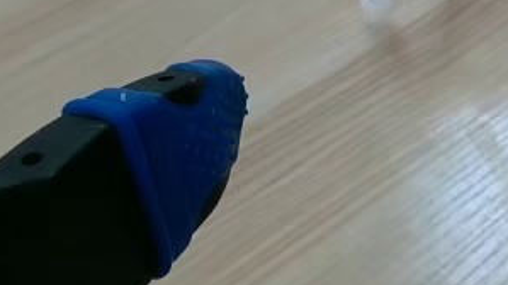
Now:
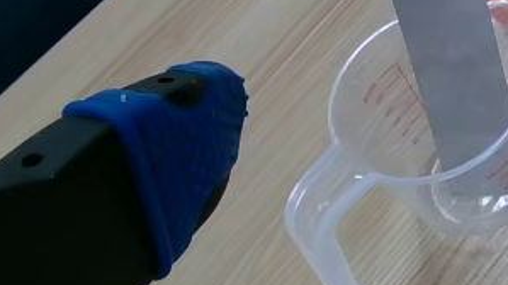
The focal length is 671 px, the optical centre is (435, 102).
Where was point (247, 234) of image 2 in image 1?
out of view
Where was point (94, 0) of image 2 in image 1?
out of view
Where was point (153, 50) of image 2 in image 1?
out of view
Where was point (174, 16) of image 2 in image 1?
out of view
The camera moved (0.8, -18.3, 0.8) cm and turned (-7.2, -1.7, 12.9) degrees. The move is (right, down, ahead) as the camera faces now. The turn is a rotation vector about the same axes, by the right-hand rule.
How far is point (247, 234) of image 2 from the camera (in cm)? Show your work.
In image 1: out of view, so can't triangulate
Depth by eye ≈ 38.1 cm
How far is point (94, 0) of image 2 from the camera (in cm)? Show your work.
In image 1: out of view, so can't triangulate
Depth by eye ≈ 69.8 cm
